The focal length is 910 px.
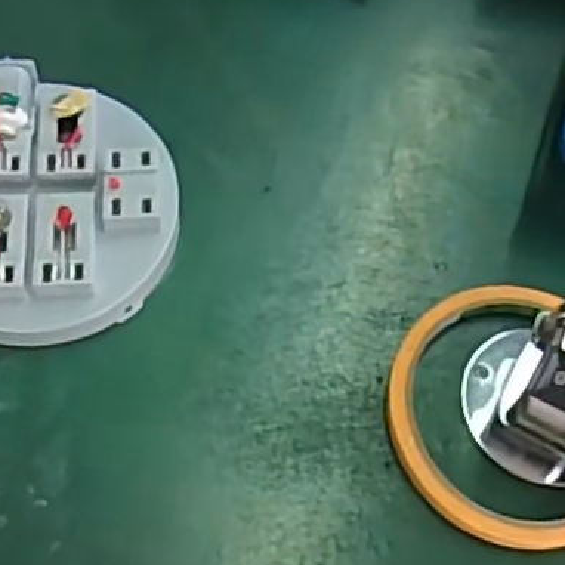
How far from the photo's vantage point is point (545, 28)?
41.0 centimetres

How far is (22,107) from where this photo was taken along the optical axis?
0.34 meters

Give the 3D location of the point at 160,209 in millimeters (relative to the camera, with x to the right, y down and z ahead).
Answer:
(-44, -26, 327)

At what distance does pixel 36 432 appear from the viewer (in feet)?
1.01

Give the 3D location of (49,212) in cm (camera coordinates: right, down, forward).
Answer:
(-8.4, -2.5, 32.2)

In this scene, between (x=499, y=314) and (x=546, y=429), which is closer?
(x=546, y=429)

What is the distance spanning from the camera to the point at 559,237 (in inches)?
14.40

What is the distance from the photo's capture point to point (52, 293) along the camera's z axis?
31.1 cm

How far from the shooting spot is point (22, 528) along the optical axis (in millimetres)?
297

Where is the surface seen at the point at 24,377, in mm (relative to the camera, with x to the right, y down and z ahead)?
(-90, 33, 317)

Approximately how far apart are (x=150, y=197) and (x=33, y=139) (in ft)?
0.17

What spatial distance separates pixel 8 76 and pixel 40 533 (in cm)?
16.5

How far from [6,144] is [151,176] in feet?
0.18

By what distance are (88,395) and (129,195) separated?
0.237 feet

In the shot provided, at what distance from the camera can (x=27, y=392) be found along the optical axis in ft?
1.03

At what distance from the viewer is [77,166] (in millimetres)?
329

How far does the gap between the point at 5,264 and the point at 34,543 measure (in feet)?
0.30

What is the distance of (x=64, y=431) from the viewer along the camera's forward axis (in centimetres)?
31.0

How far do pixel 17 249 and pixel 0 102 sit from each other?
5.8 centimetres

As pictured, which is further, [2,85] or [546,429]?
[2,85]
